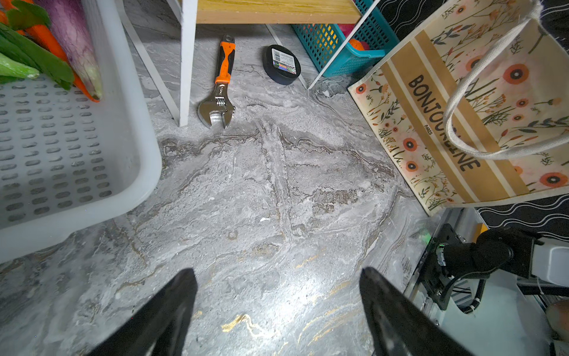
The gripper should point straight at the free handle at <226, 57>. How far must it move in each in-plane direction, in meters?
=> 0.090 left, then 0.091 up
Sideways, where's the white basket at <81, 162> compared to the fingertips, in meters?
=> 0.213 left
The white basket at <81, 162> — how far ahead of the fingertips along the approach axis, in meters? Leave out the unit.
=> 0.137
